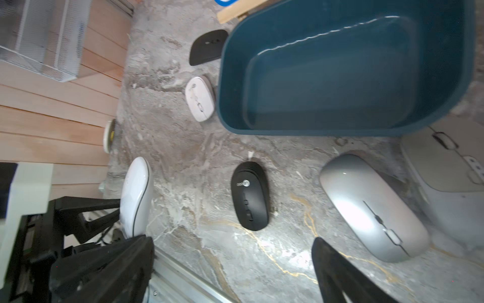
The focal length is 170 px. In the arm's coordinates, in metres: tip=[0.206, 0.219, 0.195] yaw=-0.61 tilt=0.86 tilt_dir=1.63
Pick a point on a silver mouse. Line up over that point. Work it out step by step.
Silver mouse: at (389, 228)
Going straight down, the gripper lands at: (307, 208)
Offset right in the image ≈ 0.082 m
Offset up in the image ≈ -0.011 m
Image right, in the arm's axes = (cos(yaw), sin(yaw)) = (cos(-0.61), sin(-0.61)) = (0.820, -0.573)
Image up, in the arm's axes = (-sin(yaw), cos(yaw)) = (0.573, 0.820)
Move = offset right * image right + offset up * image up = 0.082 * (0.820, -0.573) + (-0.011) * (0.573, 0.820) = (0.061, -0.056) m
Goal = tip + move = (0.206, 0.219) + (0.061, -0.056) = (0.267, 0.163) m
Distance to move = sqrt(0.061^2 + (-0.056)^2) = 0.083 m
Already lined up (within 0.02 m)? 0.083 >= 0.02, so no
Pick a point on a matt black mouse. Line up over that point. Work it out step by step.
Matt black mouse: at (249, 185)
Going straight down, the gripper lands at: (307, 208)
Offset right in the image ≈ -0.073 m
Offset up in the image ≈ 0.027 m
Image right, in the arm's axes = (cos(yaw), sin(yaw)) = (cos(-0.61), sin(-0.61)) = (0.820, -0.573)
Image up, in the arm's axes = (-sin(yaw), cos(yaw)) = (0.573, 0.820)
Move = offset right * image right + offset up * image up = -0.073 * (0.820, -0.573) + 0.027 * (0.573, 0.820) = (-0.044, 0.064) m
Goal = tip + move = (0.206, 0.219) + (-0.044, 0.064) = (0.162, 0.283) m
Distance to move = sqrt((-0.044)^2 + 0.064^2) = 0.078 m
Already lined up (within 0.02 m)? 0.078 >= 0.02, so no
